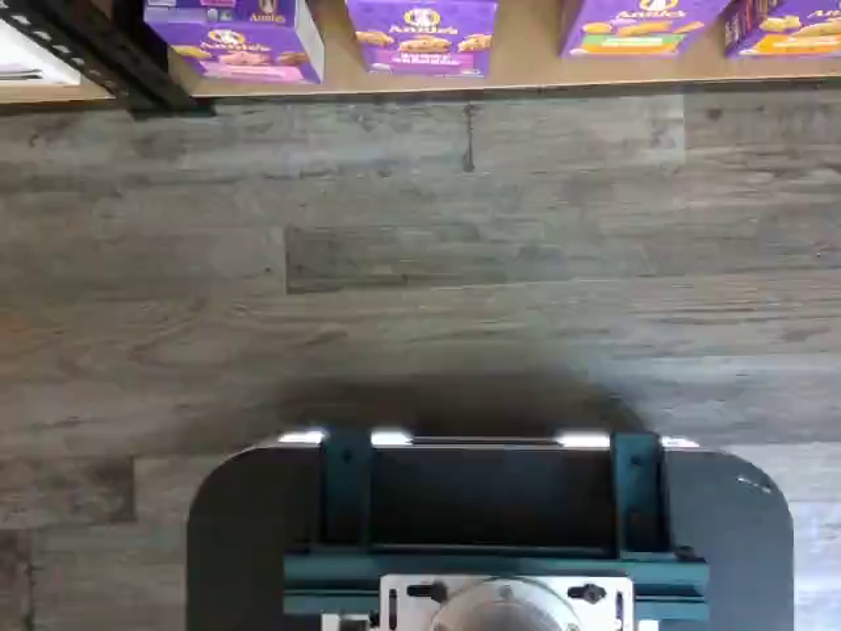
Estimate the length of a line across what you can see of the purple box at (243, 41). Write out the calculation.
Actual size ≈ 16.6 cm
Endpoints: (166, 41), (321, 41)
Apparent size = 321 − 166 = 155 px
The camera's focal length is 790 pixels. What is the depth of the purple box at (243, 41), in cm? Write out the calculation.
Depth = focal length × actual size ÷ apparent size = 790 × 16.6 ÷ 155 = 84.6 cm
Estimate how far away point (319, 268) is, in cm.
100.0
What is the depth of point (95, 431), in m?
1.016
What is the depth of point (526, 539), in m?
0.661
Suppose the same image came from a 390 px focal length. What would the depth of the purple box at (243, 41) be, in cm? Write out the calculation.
Depth = focal length × actual size ÷ apparent size = 390 × 16.6 ÷ 155 = 41.8 cm
